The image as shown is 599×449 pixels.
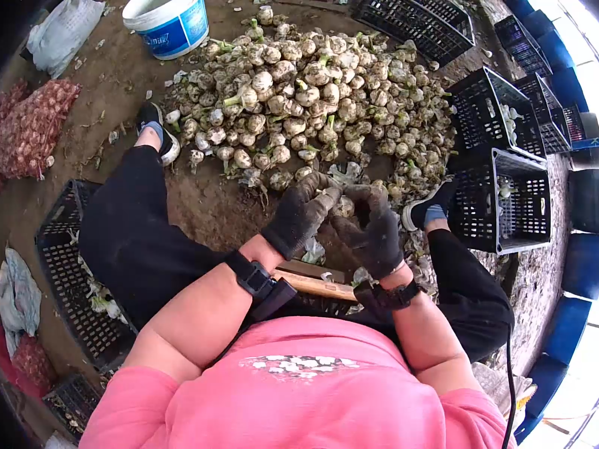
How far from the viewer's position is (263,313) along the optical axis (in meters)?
0.302

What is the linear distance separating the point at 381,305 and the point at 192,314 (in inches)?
10.93

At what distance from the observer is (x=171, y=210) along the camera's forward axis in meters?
0.578

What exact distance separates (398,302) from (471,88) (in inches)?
29.72

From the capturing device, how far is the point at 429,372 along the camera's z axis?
0.818 feet

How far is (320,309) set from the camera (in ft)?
1.501

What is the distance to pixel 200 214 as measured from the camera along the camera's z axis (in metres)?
0.583

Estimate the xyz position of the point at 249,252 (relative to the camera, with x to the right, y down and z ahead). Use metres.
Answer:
(-0.062, 0.034, 0.279)

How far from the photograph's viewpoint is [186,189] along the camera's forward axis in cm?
57.6

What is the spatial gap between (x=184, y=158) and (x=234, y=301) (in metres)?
0.474

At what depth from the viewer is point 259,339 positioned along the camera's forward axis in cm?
27.3

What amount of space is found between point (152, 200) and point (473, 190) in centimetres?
83.1

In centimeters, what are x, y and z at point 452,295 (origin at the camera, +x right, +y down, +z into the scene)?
(32.0, 14.9, 39.0)

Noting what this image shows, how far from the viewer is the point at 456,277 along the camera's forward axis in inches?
16.01

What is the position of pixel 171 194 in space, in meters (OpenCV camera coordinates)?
(-0.359, -0.086, 0.574)

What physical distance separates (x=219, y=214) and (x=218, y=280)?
36.2 cm

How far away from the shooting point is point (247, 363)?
188mm
